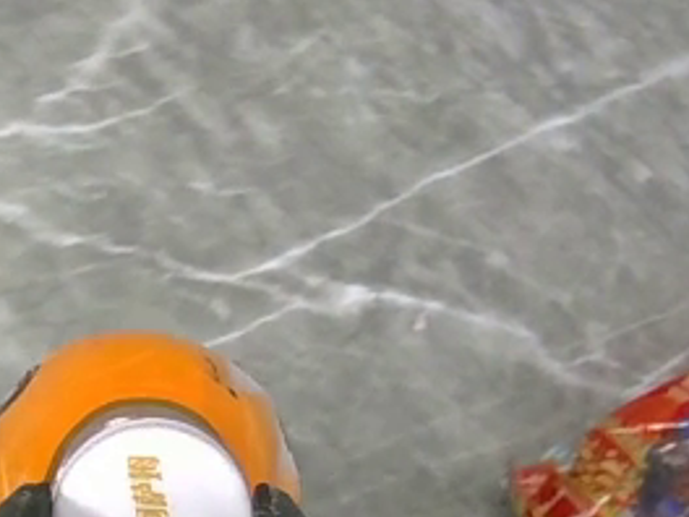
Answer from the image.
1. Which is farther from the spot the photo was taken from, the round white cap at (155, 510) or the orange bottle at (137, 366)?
The farther one is the orange bottle.
